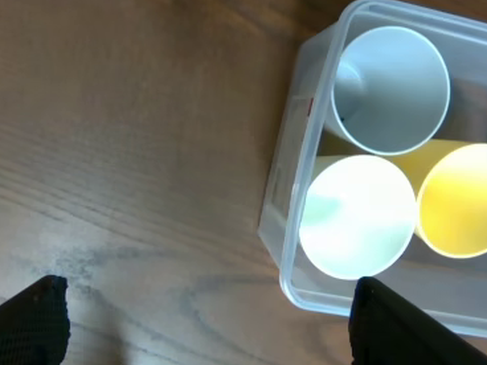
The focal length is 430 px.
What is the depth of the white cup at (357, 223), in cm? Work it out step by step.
Real size ~ 7.7 cm
Edge pixels: (345, 280), (372, 157)
Apparent size = sqrt((372 - 345)**2 + (280 - 157)**2) = 126 px
Depth = focal length * real size / apparent size = 430 * 7.7 / 126 = 26.3 cm
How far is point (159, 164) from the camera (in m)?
0.331
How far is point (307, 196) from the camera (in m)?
0.258
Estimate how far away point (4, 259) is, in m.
0.320
